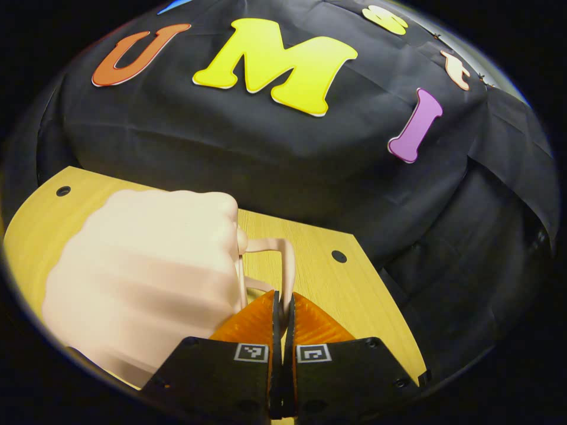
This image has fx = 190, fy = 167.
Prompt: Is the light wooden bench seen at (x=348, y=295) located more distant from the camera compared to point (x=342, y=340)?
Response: yes

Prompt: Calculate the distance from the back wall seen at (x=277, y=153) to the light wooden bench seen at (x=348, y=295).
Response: 41.9 cm

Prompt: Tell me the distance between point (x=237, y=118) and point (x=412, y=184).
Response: 60.4 cm

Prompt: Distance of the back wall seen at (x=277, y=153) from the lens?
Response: 42.9 cm

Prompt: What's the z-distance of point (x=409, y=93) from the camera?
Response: 35.1 cm

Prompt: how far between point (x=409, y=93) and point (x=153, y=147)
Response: 73.5 cm

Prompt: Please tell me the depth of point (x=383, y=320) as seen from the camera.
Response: 33.6 cm

